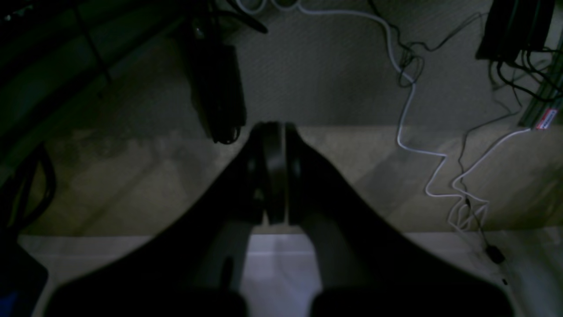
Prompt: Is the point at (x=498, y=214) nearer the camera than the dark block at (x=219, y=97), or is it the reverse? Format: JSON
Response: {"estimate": "dark block at (x=219, y=97)"}

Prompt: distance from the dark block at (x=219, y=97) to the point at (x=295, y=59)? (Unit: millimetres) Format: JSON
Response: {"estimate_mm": 218}

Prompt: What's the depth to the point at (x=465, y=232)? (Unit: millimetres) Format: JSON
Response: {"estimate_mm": 1134}

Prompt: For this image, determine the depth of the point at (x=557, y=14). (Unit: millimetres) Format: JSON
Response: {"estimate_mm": 547}

